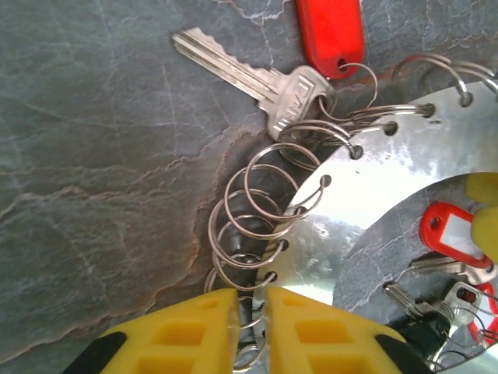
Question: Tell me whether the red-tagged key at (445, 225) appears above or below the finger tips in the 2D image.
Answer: above

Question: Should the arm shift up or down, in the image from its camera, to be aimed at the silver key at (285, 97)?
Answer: up

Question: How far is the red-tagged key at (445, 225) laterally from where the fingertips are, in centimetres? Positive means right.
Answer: 8.5

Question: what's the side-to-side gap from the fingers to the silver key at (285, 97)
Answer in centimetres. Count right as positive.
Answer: 1.1

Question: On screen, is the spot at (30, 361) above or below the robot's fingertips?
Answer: below

